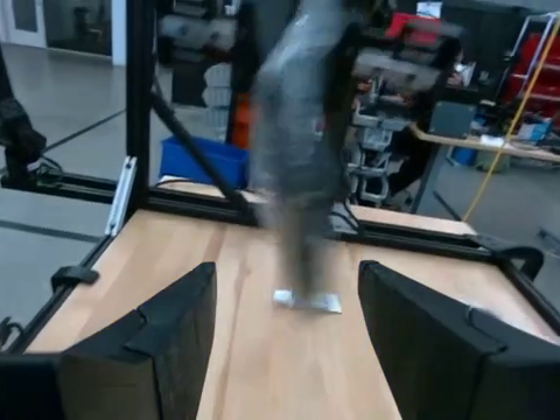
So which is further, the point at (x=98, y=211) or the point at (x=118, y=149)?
the point at (x=118, y=149)

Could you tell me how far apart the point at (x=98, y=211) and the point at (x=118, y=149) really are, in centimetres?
100.3cm

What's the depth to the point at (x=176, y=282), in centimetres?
8.7cm

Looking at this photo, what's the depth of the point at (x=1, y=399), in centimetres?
3.4cm

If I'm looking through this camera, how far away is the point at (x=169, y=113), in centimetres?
67.4cm

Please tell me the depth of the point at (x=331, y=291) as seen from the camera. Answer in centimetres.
60.8cm

